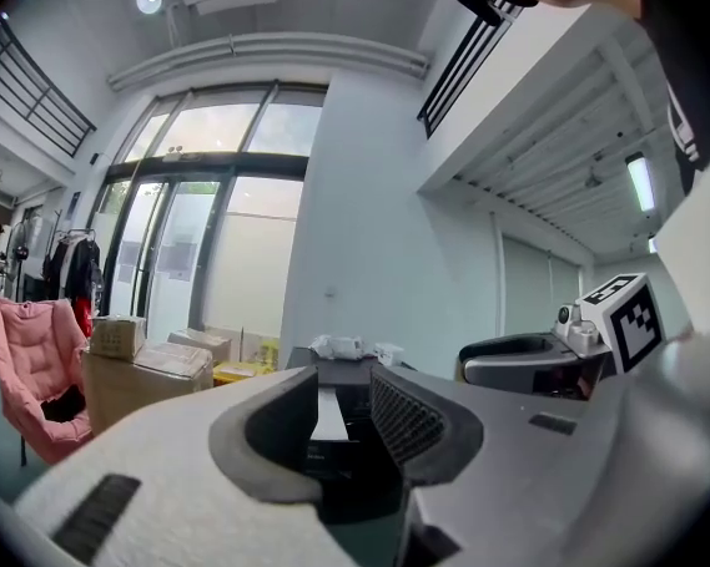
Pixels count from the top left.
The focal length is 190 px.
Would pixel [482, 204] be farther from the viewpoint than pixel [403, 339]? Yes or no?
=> yes
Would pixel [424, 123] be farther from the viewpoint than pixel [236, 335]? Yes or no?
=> yes
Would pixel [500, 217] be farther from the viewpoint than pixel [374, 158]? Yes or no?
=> yes
